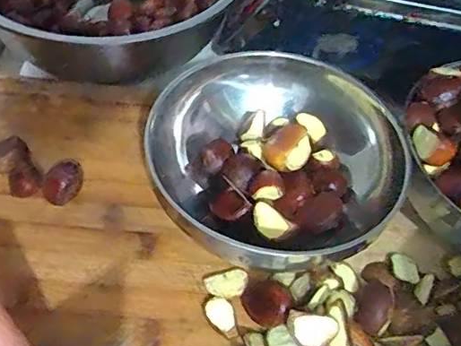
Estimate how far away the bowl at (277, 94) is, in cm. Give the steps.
Edges: (143, 158), (411, 158)
Actual span ≈ 17.1 cm
Span in pixels = 411 − 143 = 268 px
Focal length ≈ 510 px
Distance from the camera = focal length × actual span ÷ span in pixels = 510 × 17.1 ÷ 268 = 32.5 cm
